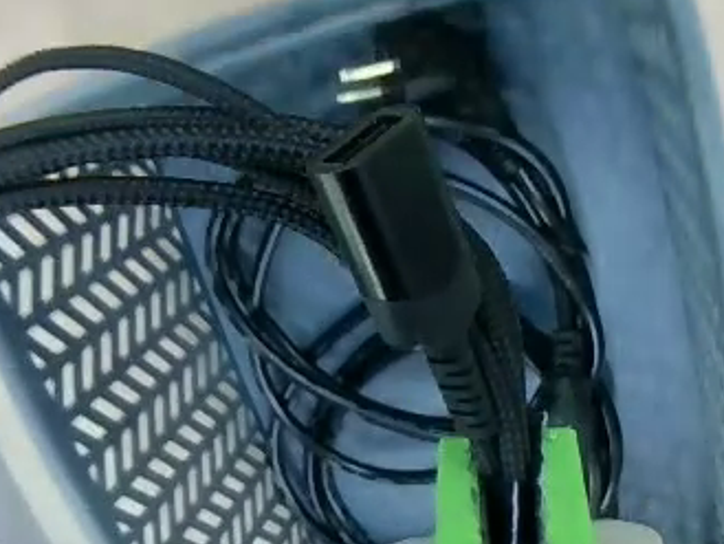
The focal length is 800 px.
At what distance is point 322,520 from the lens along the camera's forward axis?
37.8 centimetres

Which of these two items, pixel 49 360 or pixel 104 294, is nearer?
pixel 49 360

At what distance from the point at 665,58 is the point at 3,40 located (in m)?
0.30

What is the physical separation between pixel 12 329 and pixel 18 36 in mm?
163

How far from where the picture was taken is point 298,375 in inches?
13.32

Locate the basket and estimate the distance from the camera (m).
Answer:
[106, 399], 0.283 m

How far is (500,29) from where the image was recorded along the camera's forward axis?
28.2 centimetres

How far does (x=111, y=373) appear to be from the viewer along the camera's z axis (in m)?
0.29

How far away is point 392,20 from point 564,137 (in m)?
0.08

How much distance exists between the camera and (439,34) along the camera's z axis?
0.27 meters

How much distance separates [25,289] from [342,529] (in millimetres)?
202

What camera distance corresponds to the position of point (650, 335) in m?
0.31

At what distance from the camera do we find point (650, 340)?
31.1 centimetres

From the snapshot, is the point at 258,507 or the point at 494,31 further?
the point at 258,507

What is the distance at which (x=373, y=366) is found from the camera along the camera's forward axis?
34.6 centimetres

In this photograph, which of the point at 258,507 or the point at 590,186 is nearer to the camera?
the point at 590,186

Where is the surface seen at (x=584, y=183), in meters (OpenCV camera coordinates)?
(0.084, -0.034, 0.296)

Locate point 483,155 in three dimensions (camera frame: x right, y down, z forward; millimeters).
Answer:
(42, -41, 277)

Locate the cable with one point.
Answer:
[45, 186]
